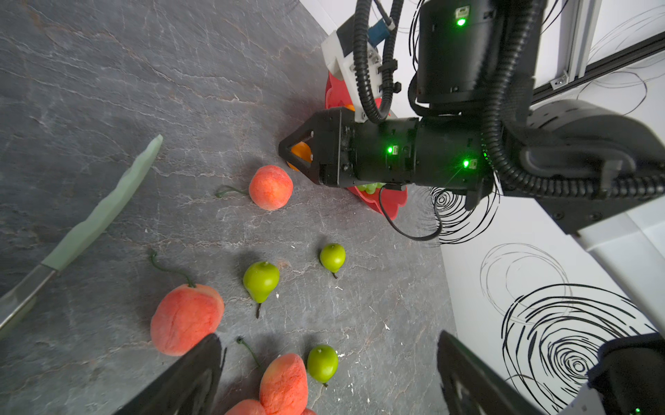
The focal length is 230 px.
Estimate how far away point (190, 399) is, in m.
0.078
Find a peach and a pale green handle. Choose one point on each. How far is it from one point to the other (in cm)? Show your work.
Peach: at (282, 391), depth ≈ 17.8 cm
Pale green handle: at (86, 231), depth ≈ 12.1 cm
Difference in the image plane ≈ 15.0 cm
Depth difference = 17.8 − 12.1 = 5.7 cm
Distance = √(difference in the image plane² + depth difference²) = √(15.0² + 5.7²) = 16.0 cm
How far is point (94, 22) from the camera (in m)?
0.171
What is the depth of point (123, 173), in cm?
16.3
